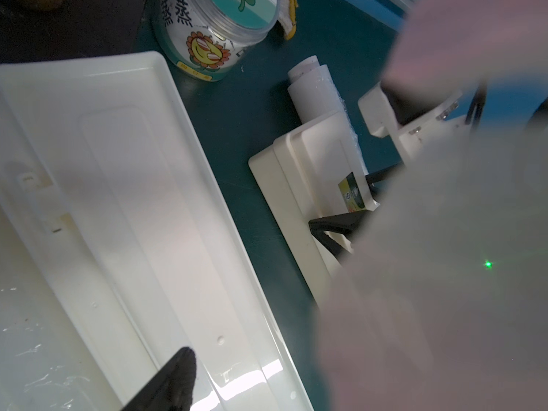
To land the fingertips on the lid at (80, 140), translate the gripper 0.11 meters left, 0.06 meters up and 0.07 meters forward.
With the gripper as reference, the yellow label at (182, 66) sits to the left.
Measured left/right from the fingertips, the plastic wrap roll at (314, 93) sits 0.03 meters right.
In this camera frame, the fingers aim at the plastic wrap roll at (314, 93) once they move up.
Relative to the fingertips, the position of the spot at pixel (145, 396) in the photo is lower.
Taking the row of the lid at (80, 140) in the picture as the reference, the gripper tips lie below it.
